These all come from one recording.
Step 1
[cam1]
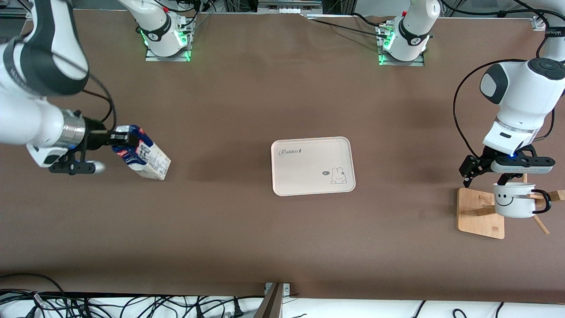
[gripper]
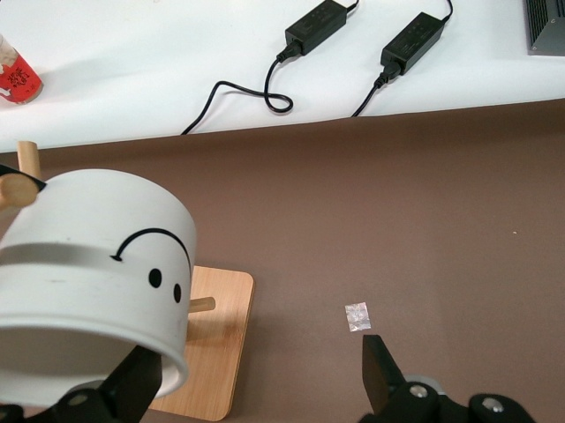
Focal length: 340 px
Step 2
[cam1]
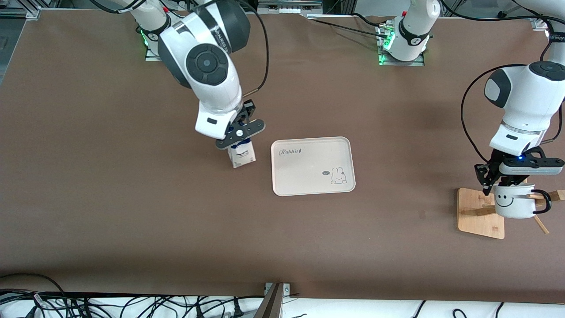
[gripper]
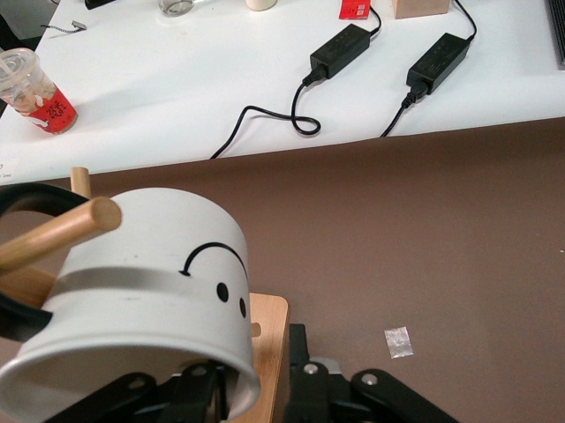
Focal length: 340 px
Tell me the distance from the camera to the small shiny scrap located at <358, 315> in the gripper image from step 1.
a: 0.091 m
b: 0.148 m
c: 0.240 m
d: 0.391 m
d
